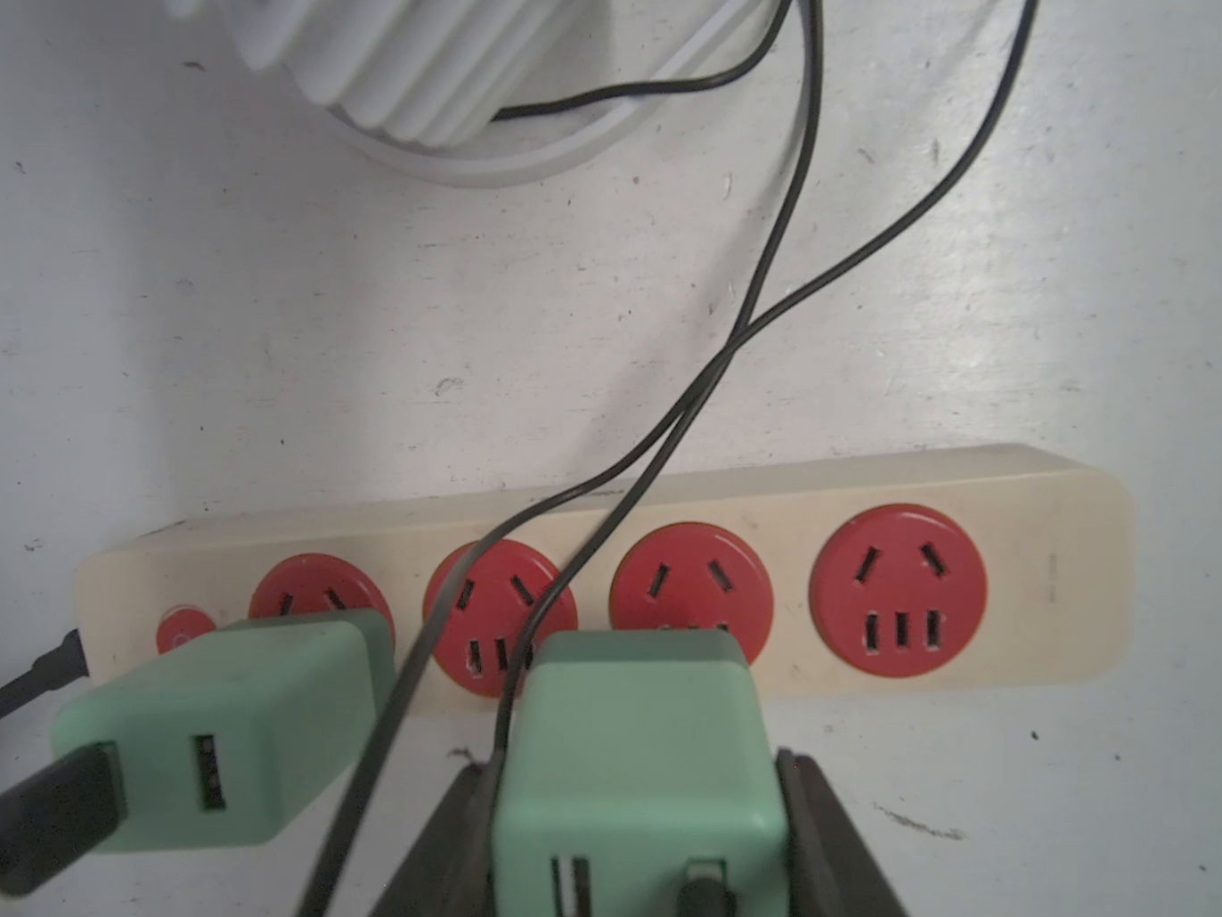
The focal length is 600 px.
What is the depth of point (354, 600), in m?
0.14
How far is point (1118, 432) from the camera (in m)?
0.15
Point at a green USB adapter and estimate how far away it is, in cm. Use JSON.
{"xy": [636, 760], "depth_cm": 8.1}
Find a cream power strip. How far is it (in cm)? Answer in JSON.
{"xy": [1049, 576], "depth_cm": 13.0}
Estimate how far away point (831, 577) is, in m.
0.13
